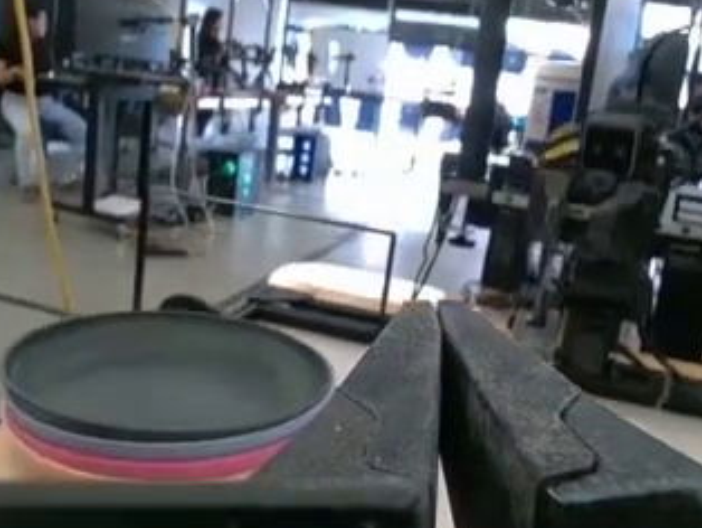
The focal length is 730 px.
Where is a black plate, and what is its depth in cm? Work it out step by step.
Location: (121, 376)
Edge pixels: (3, 376), (331, 376)
Span in the image = 331 - 3 = 328 px
True span: about 20.5 cm
Distance from the camera = focal length * true span / span in the image = 730 * 20.5 / 328 = 45.6 cm
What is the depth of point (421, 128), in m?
4.790
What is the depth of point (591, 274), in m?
0.740
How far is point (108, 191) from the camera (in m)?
4.320
